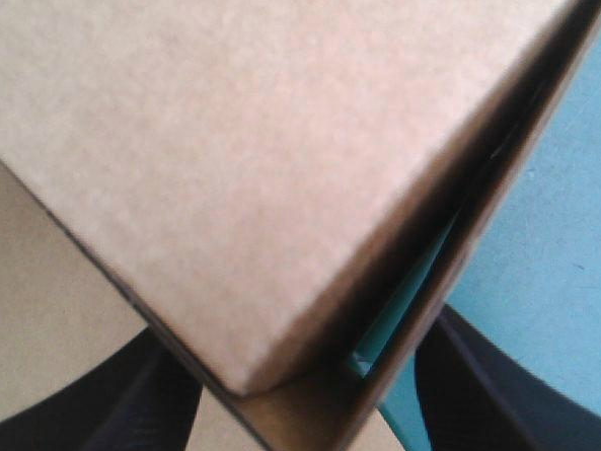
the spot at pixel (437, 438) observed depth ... 107 millimeters
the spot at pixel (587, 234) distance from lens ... 238 millimeters
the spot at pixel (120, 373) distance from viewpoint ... 86 millimeters
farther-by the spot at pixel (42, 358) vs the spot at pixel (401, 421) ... 45 millimeters
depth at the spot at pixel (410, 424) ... 250 millimeters
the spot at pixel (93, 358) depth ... 289 millimeters
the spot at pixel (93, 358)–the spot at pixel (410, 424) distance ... 176 millimeters
